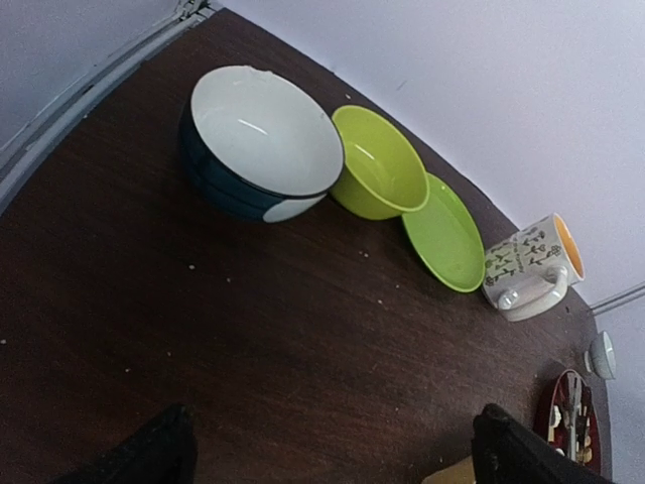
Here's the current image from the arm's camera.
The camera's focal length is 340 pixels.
**The blue bowl @ (260, 148): left or right of the hand?**
Left.

**Moving forward 3in along where it's aimed, does the hand stay short of the blue bowl @ (260, 148)? (Y/N)**
Y.

**Q: Based on the wrist camera image, which vertical direction must the end effector shift to point directly at the blue bowl @ (260, 148)?**
Up.

